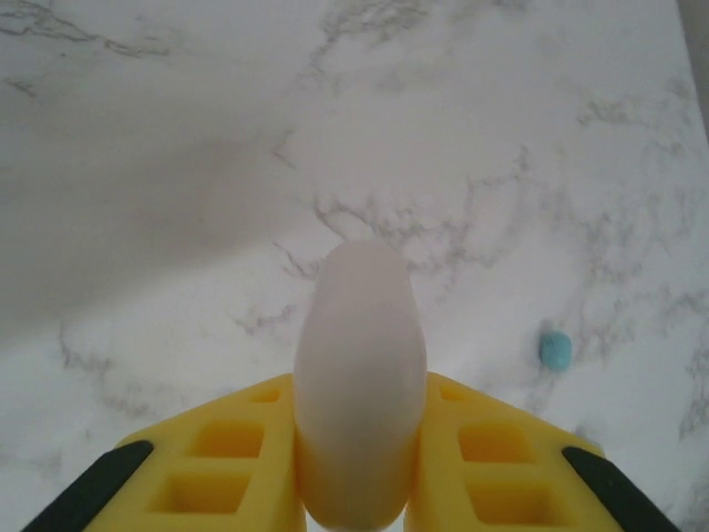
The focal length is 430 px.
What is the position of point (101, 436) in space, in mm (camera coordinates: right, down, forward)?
(-80, 54, 135)

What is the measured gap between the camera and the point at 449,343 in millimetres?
215

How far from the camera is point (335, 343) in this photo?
2.56 inches

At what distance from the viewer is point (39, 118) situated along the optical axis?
13.1 cm

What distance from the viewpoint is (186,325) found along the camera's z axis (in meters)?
0.151

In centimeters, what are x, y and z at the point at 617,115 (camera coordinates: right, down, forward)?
(19.5, -10.9, 31.4)

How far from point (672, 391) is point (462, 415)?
363mm

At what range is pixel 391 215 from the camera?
0.200 meters

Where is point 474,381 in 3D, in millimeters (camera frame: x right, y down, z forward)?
(63, 60, 223)

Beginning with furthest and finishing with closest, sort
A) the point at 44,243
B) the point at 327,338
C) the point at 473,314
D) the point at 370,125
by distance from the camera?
the point at 473,314 > the point at 370,125 > the point at 44,243 > the point at 327,338

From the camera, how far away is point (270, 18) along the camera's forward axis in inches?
6.84

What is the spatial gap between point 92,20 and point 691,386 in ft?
1.508

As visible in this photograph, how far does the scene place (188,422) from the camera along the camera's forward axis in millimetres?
68

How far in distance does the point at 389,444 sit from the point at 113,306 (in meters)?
0.113

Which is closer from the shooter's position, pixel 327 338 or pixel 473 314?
pixel 327 338

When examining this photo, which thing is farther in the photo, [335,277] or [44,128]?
[44,128]

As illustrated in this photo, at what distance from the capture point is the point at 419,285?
0.207m

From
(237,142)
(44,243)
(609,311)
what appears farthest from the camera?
(609,311)

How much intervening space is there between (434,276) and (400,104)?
0.084 meters

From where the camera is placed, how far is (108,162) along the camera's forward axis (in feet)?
0.462

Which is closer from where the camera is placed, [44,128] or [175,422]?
[175,422]
